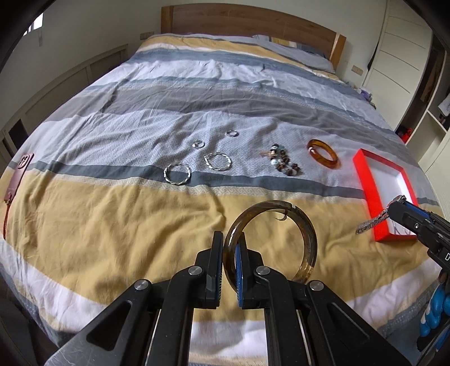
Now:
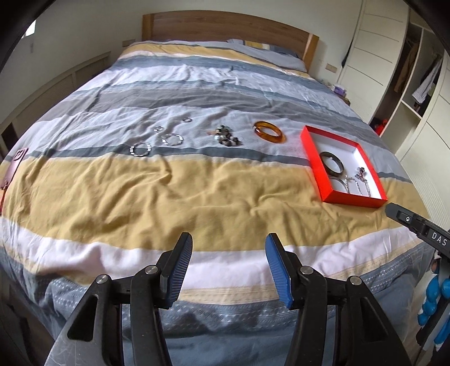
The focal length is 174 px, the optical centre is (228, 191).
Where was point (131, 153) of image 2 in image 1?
[165, 178]
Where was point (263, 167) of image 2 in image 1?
[326, 204]
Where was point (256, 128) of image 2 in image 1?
[311, 149]
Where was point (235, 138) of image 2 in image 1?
[295, 165]
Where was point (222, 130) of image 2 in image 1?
[277, 152]
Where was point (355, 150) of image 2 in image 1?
[398, 174]
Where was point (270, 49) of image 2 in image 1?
[298, 48]
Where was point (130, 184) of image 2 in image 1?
[170, 229]
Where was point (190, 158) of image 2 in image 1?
[247, 192]
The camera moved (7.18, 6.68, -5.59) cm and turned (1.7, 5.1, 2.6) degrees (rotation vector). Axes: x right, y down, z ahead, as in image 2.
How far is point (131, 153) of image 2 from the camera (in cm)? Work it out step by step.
Match in image 1: (165, 178)
Lens distortion: too large to triangulate
Depth ≈ 28.6 cm
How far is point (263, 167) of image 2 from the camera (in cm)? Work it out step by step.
Match in image 1: (326, 204)
Lens distortion: too large to triangulate
Depth ≈ 31.6 cm
